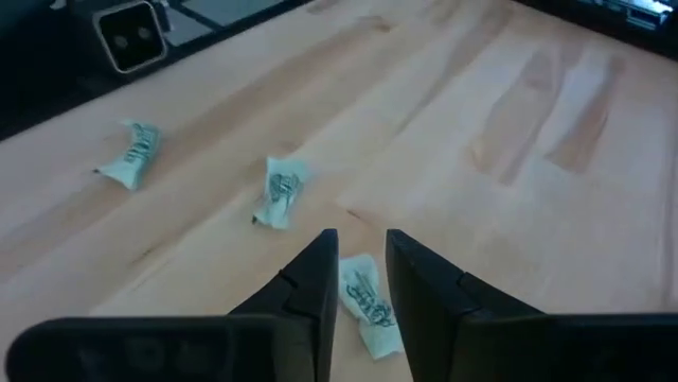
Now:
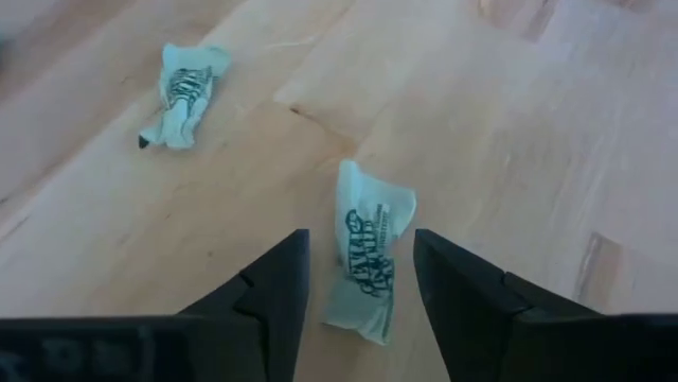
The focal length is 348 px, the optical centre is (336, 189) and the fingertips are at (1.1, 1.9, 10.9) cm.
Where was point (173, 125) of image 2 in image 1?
[275, 213]
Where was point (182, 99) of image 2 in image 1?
[283, 196]
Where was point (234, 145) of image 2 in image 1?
[309, 231]
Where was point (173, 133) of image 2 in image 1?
[277, 218]
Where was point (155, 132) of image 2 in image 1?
[264, 216]
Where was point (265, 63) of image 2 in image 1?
[331, 176]
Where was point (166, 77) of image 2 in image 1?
[269, 179]
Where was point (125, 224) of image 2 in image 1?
[237, 273]
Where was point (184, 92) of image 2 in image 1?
[284, 192]
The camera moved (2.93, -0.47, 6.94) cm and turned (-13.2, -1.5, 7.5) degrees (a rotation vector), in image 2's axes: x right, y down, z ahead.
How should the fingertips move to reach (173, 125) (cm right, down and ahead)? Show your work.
In image 1: (275, 213)
Lens distortion: small
With the camera's turn undone = (275, 213) rotated by (13.2, 1.5, -7.5) degrees = (282, 140)
Shift in x = 282 - 173 = 109 px
Pixels from centre = 282 - 336 = -54 px
Depth = (focal length × move right - pixels from centre × move ahead) / shift = (348 × 2.93 - (-54) × 6.94) / 109 = (1019.64 - (-374.76)) / 109 = 1394.4 / 109 = 12.8 cm
Right of the camera = (x - centre x) × depth / focal length = (173 - 336) × 12.8 / 348 = -6.0 cm
Down from the camera = (y - centre y) × depth / focal length = (125 - 189) × 12.8 / 348 = -2.4 cm
From the fingertips = (right, down, depth) - fingertips = (-6.0, -2.4, 12.8) - (1.1, 1.9, 10.9) = (-7.1, -4.3, 1.9) cm
Would the fingertips close on that exact spot? no
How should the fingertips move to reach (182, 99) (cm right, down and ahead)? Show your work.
In image 1: (283, 196)
Lens distortion: small
With the camera's turn undone = (283, 196) rotated by (13.2, 1.5, -7.5) degrees = (287, 122)
Shift in x = 287 - 182 = 105 px
Pixels from centre = 287 - 336 = -49 px
Depth = (focal length × move right - pixels from centre × move ahead) / shift = (348 × 2.93 - (-49) × 6.94) / 105 = (1019.64 - (-340.06)) / 105 = 1359.7 / 105 = 12.9 cm
Right of the camera = (x - centre x) × depth / focal length = (182 - 336) × 12.9 / 348 = -5.7 cm
Down from the camera = (y - centre y) × depth / focal length = (99 - 189) × 12.9 / 348 = -3.3 cm
From the fingertips = (right, down, depth) - fingertips = (-5.7, -3.3, 12.9) - (1.1, 1.9, 10.9) = (-6.8, -5.2, 2.0) cm
Would the fingertips close on that exact spot? no
